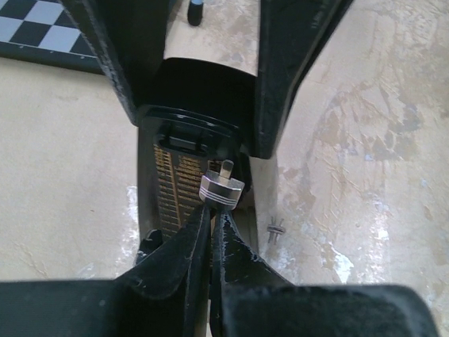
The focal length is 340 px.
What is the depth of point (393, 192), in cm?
31.4
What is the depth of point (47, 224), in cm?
29.3
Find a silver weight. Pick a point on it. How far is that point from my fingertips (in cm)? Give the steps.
Where the fingertips would meet: pixel (212, 214), depth: about 14.8 cm
Silver weight: pixel (220, 189), depth: about 12.5 cm
Forward = object depth - fingertip depth = 12.5 - 14.8 = -2.3 cm
Right of the fingertips: about 0.4 cm
Down from the fingertips: about -1.3 cm
Total distance = sqrt(forward^2 + right^2 + down^2) = sqrt((-2.3)^2 + 0.4^2 + (-1.3)^2) = 2.7 cm
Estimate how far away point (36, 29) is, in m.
0.378
